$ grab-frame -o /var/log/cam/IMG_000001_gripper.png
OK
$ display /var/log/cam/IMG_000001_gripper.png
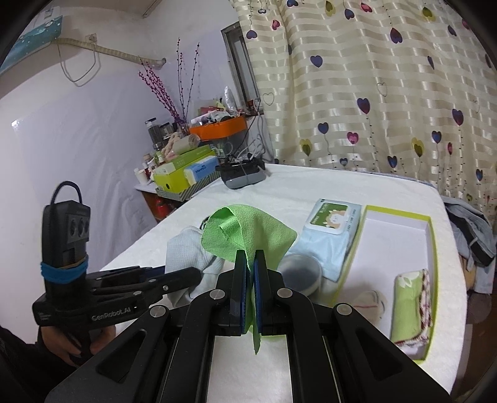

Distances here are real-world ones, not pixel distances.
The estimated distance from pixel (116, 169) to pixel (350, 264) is 131.3 cm.
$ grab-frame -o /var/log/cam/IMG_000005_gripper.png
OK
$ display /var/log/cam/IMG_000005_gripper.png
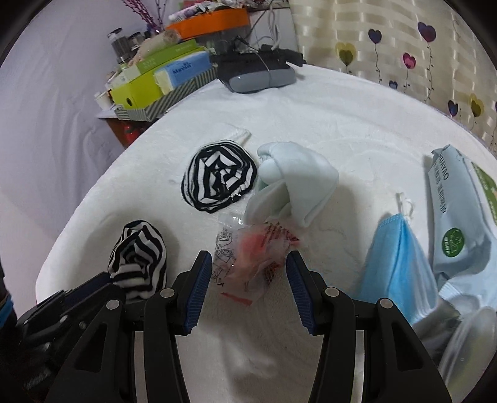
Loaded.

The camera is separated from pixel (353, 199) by 14.9 cm.
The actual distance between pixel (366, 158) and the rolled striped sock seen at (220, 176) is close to 15.3 cm.
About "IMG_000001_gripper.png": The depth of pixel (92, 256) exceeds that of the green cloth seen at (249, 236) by 85.9 cm.
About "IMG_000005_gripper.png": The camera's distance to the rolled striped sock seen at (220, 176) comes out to 15.7 cm.
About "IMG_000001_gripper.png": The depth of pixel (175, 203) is 127.7 cm.
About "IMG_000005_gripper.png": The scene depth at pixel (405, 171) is 15.3 cm.
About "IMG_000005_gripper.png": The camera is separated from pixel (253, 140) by 21.5 cm.
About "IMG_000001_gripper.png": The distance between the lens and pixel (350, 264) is 25.6 cm.
